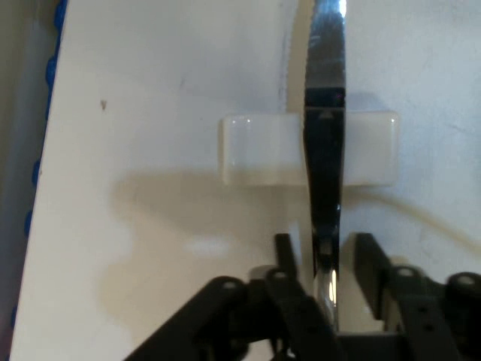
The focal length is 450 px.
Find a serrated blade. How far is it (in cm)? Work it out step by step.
Position in the image: (325, 178)
Endpoints: (306, 163), (342, 164)
Span in pixels = sqrt((342 - 306)^2 + (164 - 163)^2) = 36 px
Real span ≈ 1.4 cm
Distance from the camera = focal length * real span / span in pixels = 450 * 1.4 / 36 = 17.5 cm
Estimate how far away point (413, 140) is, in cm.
19.3
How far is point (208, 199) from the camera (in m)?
0.206
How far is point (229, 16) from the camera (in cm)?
19.9
